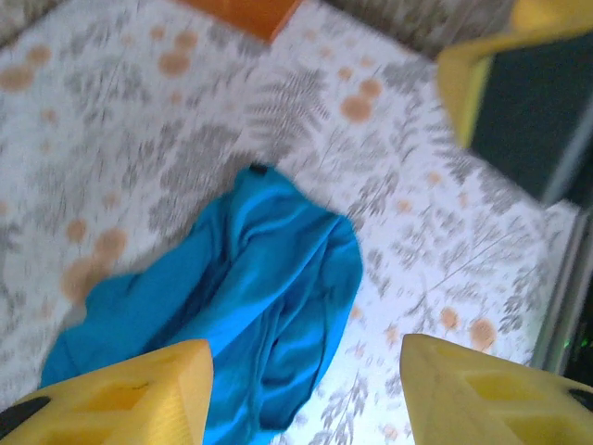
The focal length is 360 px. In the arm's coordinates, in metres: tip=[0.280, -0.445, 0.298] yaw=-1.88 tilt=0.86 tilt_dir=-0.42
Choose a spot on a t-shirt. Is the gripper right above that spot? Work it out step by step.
T-shirt: at (269, 297)
Spot straight below the gripper: (271, 370)
Offset right in the picture ≈ -0.003 m
Offset up in the picture ≈ 0.060 m
Picture right, in the arm's axes = (cos(yaw), sin(yaw)) = (cos(-1.88), sin(-1.88)) = (-0.304, -0.953)
Picture up, in the arm's axes = (-sin(yaw), cos(yaw)) = (0.953, -0.304)
Move = offset right × picture right + offset up × picture up = -0.003 × (-0.304, -0.953) + 0.060 × (0.953, -0.304) = (0.058, -0.015) m
New position = tip + move = (0.280, -0.445) + (0.058, -0.015) = (0.338, -0.460) m
Distance to move = √(0.058² + (-0.015)²) = 0.060 m
Lined up (within 0.02 m)? 0.060 ≥ 0.02, so no
